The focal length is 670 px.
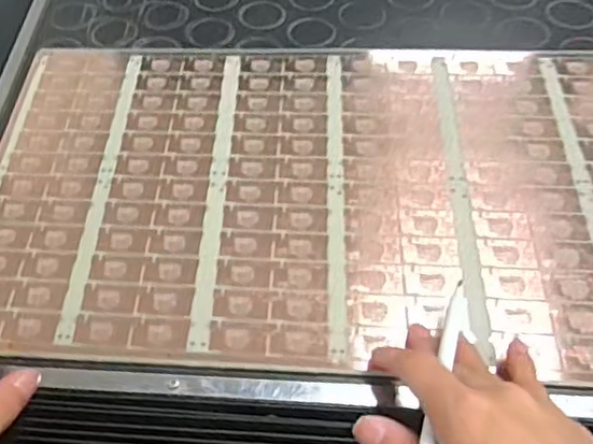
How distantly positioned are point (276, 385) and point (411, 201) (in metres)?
0.17

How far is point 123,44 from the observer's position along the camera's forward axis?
590mm

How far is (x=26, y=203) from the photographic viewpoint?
1.532ft

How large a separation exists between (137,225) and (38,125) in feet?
0.46

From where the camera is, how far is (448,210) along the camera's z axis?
476mm

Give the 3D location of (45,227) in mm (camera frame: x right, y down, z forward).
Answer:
(-178, 4, 454)

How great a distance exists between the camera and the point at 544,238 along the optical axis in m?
0.46

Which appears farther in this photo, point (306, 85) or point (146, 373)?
point (306, 85)

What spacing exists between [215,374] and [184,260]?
0.09m

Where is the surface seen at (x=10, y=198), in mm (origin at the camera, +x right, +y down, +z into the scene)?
(-210, -17, 470)

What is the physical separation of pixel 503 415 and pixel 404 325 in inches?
4.48

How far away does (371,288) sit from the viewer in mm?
435

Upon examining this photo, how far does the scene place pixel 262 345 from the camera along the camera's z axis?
40.4 centimetres

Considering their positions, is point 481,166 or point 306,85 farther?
point 306,85

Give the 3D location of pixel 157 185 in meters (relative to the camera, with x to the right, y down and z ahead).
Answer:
(-0.103, -0.026, 0.483)

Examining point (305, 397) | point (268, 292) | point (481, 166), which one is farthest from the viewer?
point (481, 166)

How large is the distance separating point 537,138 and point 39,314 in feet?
1.23

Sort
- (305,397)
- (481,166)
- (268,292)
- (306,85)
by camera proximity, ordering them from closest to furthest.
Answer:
(305,397) < (268,292) < (481,166) < (306,85)

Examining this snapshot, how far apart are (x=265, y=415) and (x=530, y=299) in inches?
7.11

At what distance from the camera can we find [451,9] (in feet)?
2.05

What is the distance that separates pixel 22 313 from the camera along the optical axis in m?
0.41

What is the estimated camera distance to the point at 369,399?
37.8 centimetres

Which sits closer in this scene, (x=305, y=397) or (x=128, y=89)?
(x=305, y=397)
